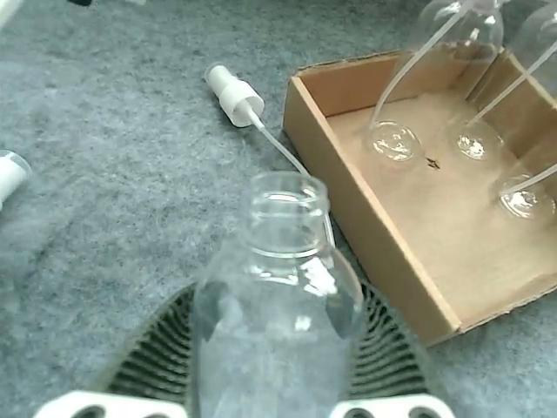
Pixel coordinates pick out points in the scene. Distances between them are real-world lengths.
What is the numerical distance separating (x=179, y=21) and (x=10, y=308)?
22.3 centimetres

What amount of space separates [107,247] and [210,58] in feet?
0.504

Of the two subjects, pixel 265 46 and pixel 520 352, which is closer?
pixel 520 352

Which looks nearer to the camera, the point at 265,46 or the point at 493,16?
the point at 493,16

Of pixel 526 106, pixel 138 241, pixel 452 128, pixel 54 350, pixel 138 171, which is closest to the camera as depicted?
pixel 54 350

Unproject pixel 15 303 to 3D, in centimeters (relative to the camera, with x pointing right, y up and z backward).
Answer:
(-12.1, -4.2, -17.4)

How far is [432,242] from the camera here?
0.739 feet

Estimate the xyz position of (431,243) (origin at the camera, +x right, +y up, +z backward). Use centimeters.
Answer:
(8.2, -1.9, -22.5)

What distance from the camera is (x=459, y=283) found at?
21.4 centimetres

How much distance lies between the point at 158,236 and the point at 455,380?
6.35 inches

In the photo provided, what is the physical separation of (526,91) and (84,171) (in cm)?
26.5

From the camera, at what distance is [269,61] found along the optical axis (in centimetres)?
28.5

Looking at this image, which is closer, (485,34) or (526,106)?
(485,34)

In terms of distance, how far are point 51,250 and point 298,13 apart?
254 mm

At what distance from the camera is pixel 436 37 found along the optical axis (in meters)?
0.185

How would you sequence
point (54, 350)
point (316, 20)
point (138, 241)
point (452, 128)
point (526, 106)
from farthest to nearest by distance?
1. point (316, 20)
2. point (452, 128)
3. point (526, 106)
4. point (138, 241)
5. point (54, 350)

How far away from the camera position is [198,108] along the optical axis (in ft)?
0.823

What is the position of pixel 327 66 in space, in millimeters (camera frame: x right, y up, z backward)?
(23, 83, -227)

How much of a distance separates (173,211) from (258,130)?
69 mm

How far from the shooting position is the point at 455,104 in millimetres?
290

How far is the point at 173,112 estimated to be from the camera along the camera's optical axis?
24.6cm

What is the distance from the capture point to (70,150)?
22.0 centimetres

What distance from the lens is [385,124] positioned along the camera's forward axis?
26.7 cm
